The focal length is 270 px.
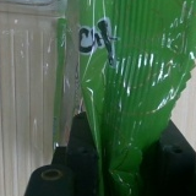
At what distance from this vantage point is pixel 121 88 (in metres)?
0.08

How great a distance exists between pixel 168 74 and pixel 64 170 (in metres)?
0.04

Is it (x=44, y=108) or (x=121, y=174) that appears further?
(x=44, y=108)

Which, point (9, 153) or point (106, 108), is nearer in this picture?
point (106, 108)

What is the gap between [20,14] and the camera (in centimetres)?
18.7

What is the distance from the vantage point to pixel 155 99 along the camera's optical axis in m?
0.08

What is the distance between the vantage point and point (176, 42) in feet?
0.24

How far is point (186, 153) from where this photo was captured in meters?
0.07

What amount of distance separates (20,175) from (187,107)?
16.8 centimetres

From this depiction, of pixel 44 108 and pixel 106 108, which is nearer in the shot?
pixel 106 108

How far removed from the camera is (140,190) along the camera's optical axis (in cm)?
8.2

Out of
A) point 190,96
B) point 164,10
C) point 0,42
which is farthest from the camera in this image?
point 190,96

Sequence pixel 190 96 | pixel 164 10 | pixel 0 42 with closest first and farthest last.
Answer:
pixel 164 10 → pixel 0 42 → pixel 190 96

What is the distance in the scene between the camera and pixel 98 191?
3.13 inches

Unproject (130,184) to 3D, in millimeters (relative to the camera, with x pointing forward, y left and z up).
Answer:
(81, -10, -27)

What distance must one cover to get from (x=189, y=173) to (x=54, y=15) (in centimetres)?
15.6

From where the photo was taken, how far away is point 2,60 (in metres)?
0.19

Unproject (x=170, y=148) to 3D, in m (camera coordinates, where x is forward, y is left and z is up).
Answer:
(0.078, -0.022, -0.015)

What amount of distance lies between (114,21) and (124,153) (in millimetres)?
39

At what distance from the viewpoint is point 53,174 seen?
0.07 m

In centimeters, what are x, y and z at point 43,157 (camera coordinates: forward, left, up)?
(20.9, 4.3, -4.8)
